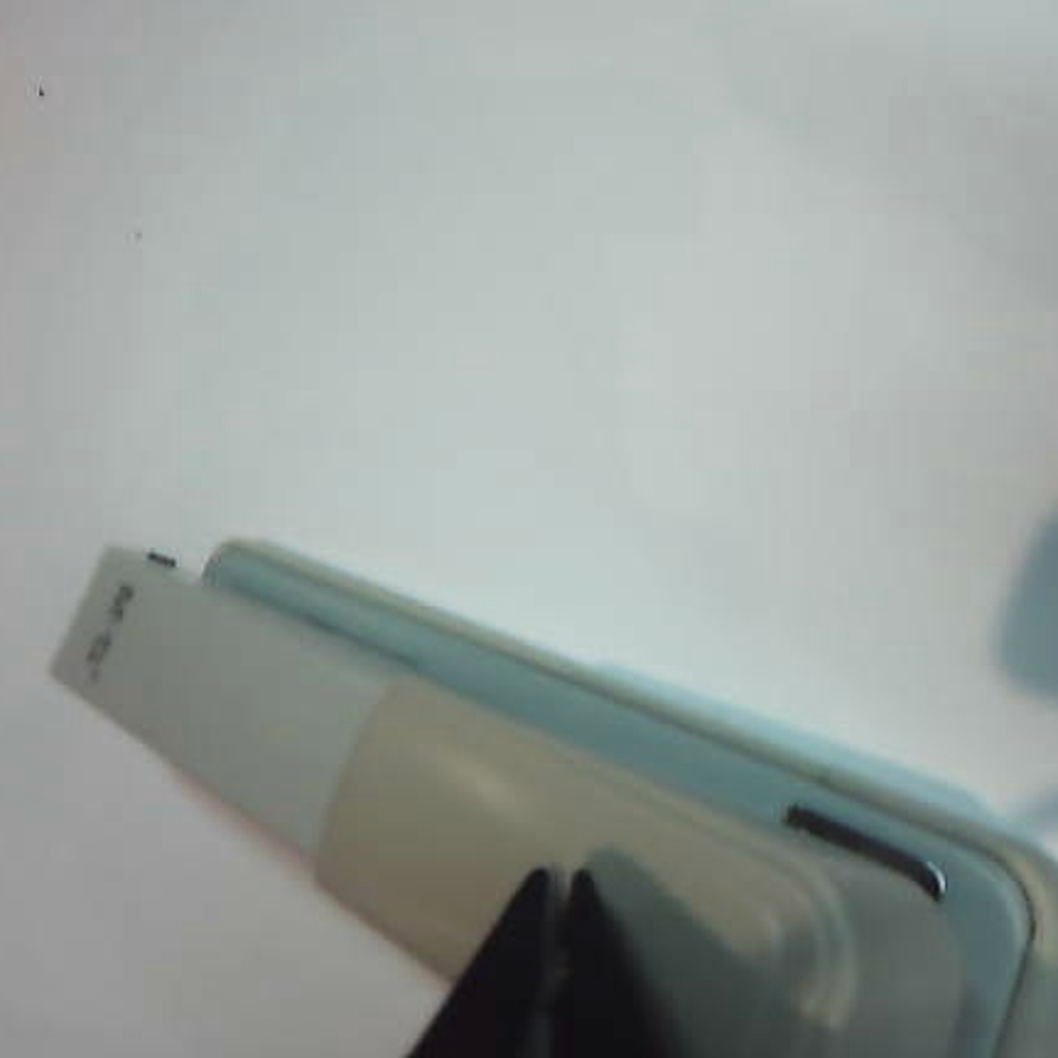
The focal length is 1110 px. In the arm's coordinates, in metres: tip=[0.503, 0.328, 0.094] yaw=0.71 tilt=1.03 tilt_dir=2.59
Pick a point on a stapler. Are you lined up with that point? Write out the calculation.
Stapler: at (607, 813)
Spot straight below the gripper: (607, 903)
Error right in the image ≈ -0.001 m
Error up in the image ≈ 0.008 m
Image right, in the arm's axes = (cos(yaw), sin(yaw)) = (cos(0.71), sin(0.71)) = (0.758, 0.652)
Image up, in the arm's axes = (-sin(yaw), cos(yaw)) = (-0.652, 0.758)
Move = error right · image right + error up · image up = -0.001 · (0.758, 0.652) + 0.008 · (-0.652, 0.758) = (-0.006, 0.005) m
Goal = tip + move = (0.503, 0.328) + (-0.006, 0.005) = (0.497, 0.333) m
Length of the move = √((-0.006)² + 0.005²) = 0.008 m
Lined up (within 0.02 m)? 0.008 < 0.02, so yes
